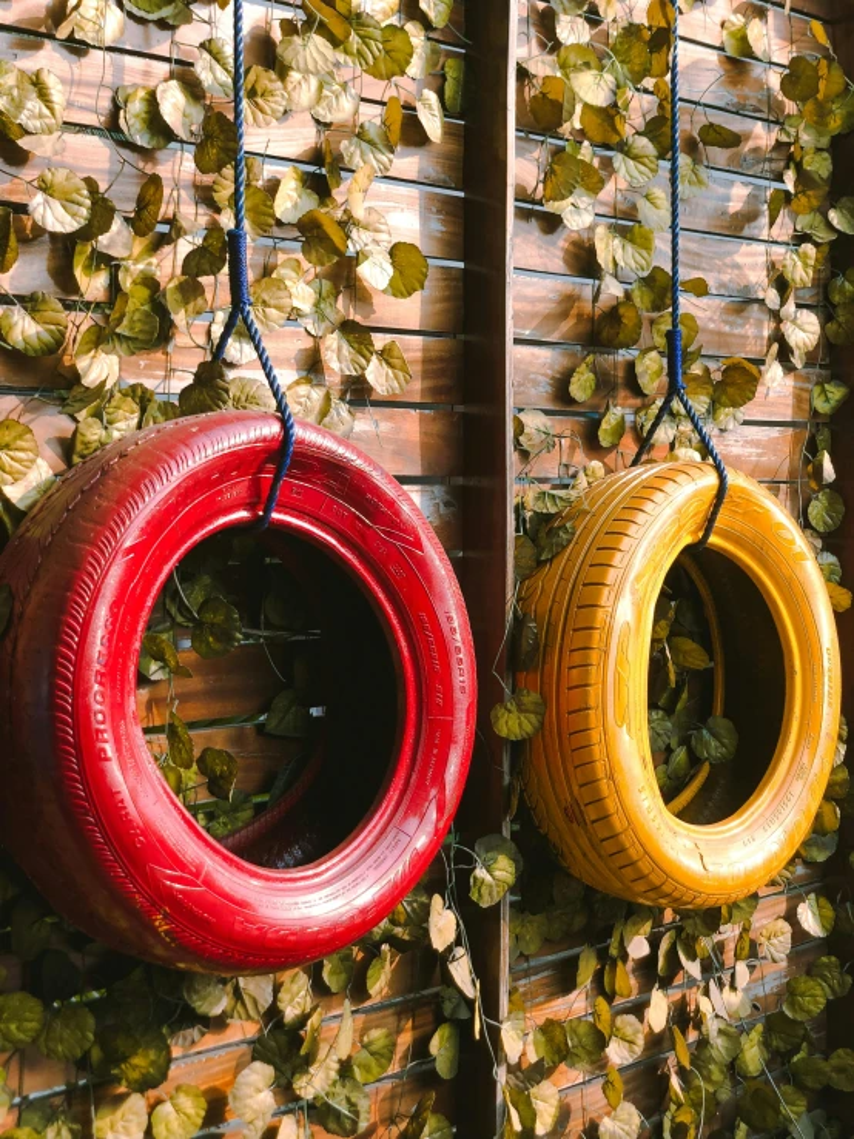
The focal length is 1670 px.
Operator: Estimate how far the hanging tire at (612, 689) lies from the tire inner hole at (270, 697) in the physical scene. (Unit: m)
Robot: 0.396 m
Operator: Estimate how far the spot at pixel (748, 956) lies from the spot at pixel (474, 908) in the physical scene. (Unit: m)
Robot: 0.541 m
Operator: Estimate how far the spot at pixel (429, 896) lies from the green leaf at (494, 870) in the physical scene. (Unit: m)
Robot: 0.091 m
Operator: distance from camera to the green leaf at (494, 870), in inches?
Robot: 79.0 in
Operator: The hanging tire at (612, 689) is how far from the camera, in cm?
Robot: 191.8 cm
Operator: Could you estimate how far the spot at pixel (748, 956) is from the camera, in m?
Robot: 2.396 m
